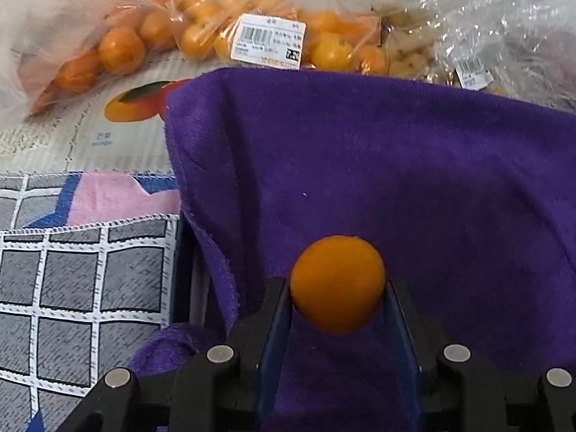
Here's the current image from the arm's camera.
Find the distance between the oval orange fruit @ [337, 281] and the camera. (in inches) Return JSON.
=> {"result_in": 4.3}
Measure the width of the oval orange fruit @ [337, 281] from the image. (in inches) Return JSON.
=> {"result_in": 1.2}
